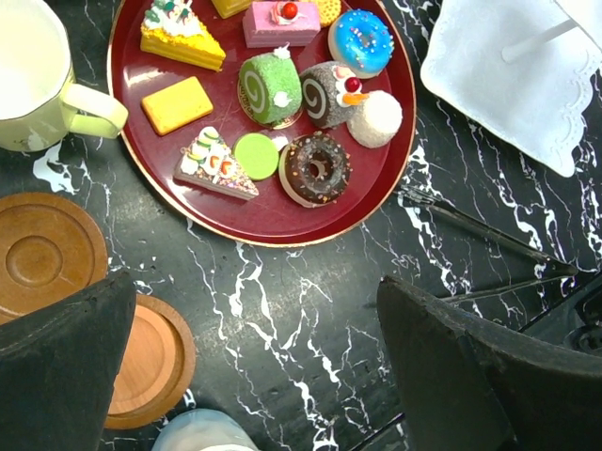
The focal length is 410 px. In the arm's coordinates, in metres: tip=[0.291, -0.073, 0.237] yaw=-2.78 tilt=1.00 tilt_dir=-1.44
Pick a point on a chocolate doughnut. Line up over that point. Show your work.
Chocolate doughnut: pixel (313, 162)
Spot straight below the gripper: (172, 268)
Offset right in the picture ≈ 0.130 m
Offset up in the picture ≈ 0.104 m
Picture right, in the arm's axes = (cos(yaw), sin(yaw)) = (cos(-2.78), sin(-2.78)) = (-0.935, -0.354)
Picture up, in the arm's axes = (-sin(yaw), cos(yaw)) = (0.354, -0.935)
Move = offset right × picture right + offset up × picture up = 0.130 × (-0.935, -0.354) + 0.104 × (0.354, -0.935) = (-0.085, -0.143) m
Target = tip + move = (0.291, -0.073) + (-0.085, -0.143) = (0.206, -0.216) m
Length of the move = √((-0.085)² + (-0.143)²) = 0.166 m
Lined up already (within 0.02 m)? 0.166 ≥ 0.02, so no
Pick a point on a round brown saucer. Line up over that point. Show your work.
Round brown saucer: pixel (31, 251)
Spot straight below the gripper: (172, 268)
Offset right in the picture ≈ -0.112 m
Offset up in the picture ≈ 0.013 m
Picture right, in the arm's axes = (cos(yaw), sin(yaw)) = (cos(-2.78), sin(-2.78)) = (-0.935, -0.354)
Picture up, in the arm's axes = (-sin(yaw), cos(yaw)) = (0.354, -0.935)
Move = offset right × picture right + offset up × picture up = -0.112 × (-0.935, -0.354) + 0.013 × (0.354, -0.935) = (0.109, 0.027) m
Target = tip + move = (0.291, -0.073) + (0.109, 0.027) = (0.400, -0.046) m
Length of the move = √(0.109² + 0.027²) = 0.112 m
Lined up already (within 0.02 m)? 0.112 ≥ 0.02, so no
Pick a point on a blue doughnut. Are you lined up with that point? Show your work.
Blue doughnut: pixel (360, 38)
Spot straight below the gripper: (172, 268)
Offset right in the picture ≈ 0.175 m
Offset up in the picture ≈ 0.230 m
Picture right, in the arm's axes = (cos(yaw), sin(yaw)) = (cos(-2.78), sin(-2.78)) = (-0.935, -0.354)
Picture up, in the arm's axes = (-sin(yaw), cos(yaw)) = (0.354, -0.935)
Move = offset right × picture right + offset up × picture up = 0.175 × (-0.935, -0.354) + 0.230 × (0.354, -0.935) = (-0.082, -0.277) m
Target = tip + move = (0.291, -0.073) + (-0.082, -0.277) = (0.209, -0.350) m
Length of the move = √((-0.082)² + (-0.277)²) = 0.289 m
Lined up (within 0.02 m)? 0.289 ≥ 0.02, so no
